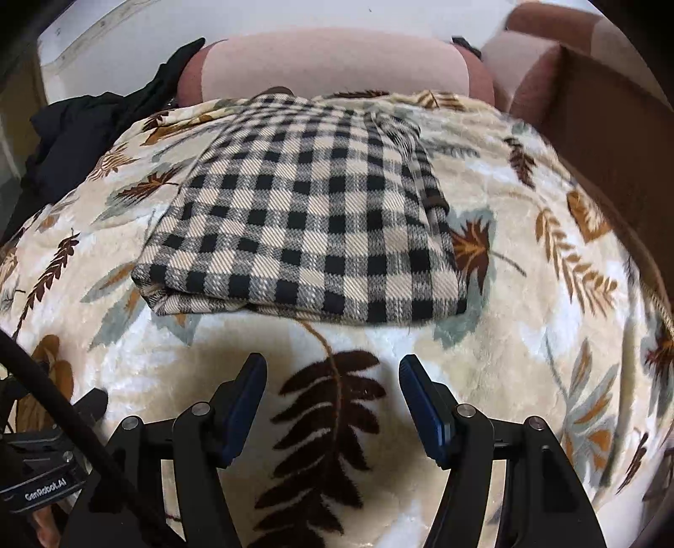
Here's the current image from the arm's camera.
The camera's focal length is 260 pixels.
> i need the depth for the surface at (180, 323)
The camera is 6.1 in from the surface at (180, 323).
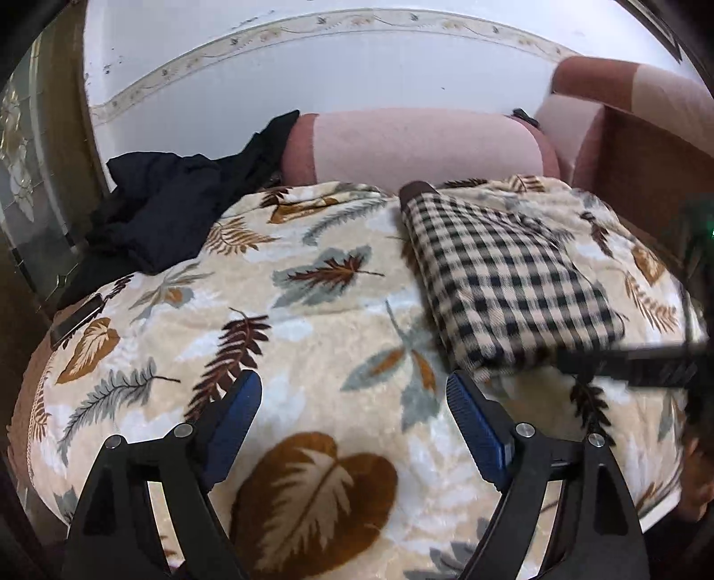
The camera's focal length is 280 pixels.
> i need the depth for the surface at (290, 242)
The camera is 18.3 in from the surface at (290, 242).
